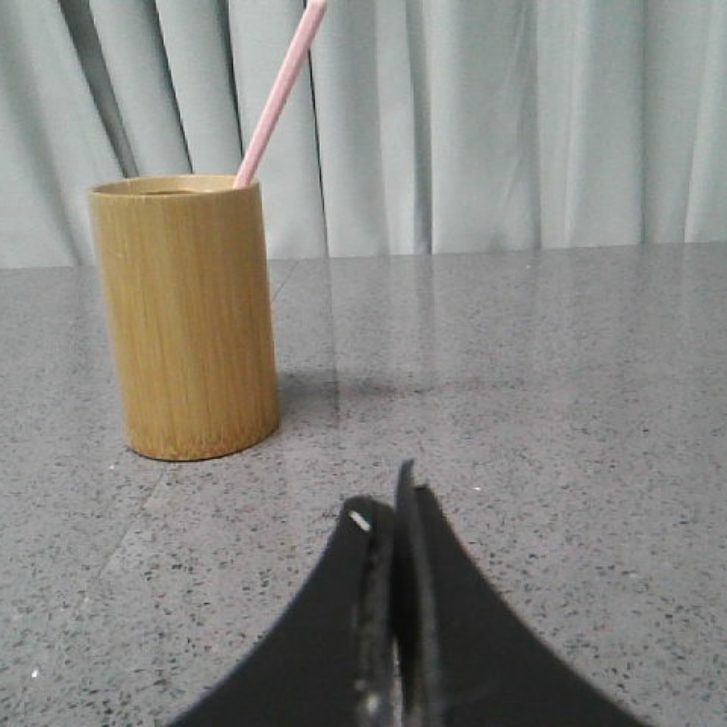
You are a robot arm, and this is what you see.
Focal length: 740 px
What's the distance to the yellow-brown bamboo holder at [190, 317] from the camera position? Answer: Around 13.6 inches
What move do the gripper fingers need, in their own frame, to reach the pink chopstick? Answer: Left: 2.0 inches, up: 2.3 inches, forward: 10.4 inches
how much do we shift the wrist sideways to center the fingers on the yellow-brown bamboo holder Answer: Left: 3.6 inches
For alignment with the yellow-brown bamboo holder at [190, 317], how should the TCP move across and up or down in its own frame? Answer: Left: 3.6 inches, down: 1.5 inches
